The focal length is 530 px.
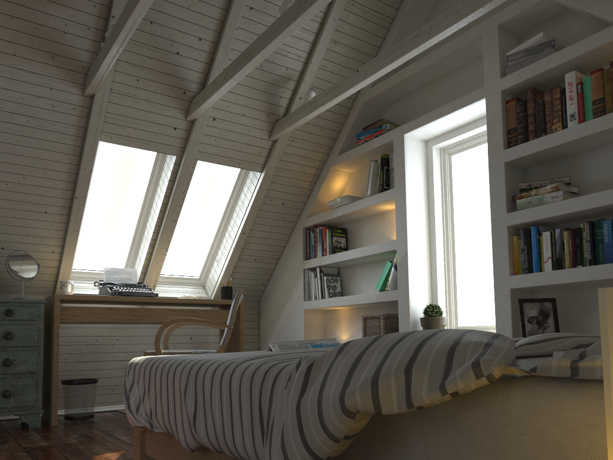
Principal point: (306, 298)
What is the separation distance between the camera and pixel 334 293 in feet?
13.1

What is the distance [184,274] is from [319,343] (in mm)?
3093

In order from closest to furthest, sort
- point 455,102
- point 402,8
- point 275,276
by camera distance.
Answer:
point 455,102, point 402,8, point 275,276

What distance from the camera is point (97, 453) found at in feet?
7.78

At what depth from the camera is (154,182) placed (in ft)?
12.1

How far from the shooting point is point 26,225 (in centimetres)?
331

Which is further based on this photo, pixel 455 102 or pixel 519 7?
pixel 455 102

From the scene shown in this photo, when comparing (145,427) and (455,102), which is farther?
(455,102)

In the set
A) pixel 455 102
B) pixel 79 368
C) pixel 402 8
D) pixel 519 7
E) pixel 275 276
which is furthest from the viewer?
pixel 275 276

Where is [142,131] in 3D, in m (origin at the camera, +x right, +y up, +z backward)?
(-1.00, 1.02, -3.22)

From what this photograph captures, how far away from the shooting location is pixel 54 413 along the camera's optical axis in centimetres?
320

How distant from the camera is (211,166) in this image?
12.7 ft

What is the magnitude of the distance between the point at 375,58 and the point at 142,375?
209cm

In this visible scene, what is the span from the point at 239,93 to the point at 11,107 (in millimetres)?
1288

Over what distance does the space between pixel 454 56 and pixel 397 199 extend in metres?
0.88

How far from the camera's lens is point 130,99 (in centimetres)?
306

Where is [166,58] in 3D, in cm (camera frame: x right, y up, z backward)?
(-80, 136, -299)

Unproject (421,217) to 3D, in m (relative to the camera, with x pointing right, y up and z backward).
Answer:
(0.73, 0.52, -3.35)

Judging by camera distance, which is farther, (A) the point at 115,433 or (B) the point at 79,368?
(B) the point at 79,368

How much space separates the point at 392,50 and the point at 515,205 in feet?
3.32

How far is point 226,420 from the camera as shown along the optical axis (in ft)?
3.51

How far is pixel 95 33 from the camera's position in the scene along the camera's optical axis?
2756mm

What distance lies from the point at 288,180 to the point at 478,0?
1.95m
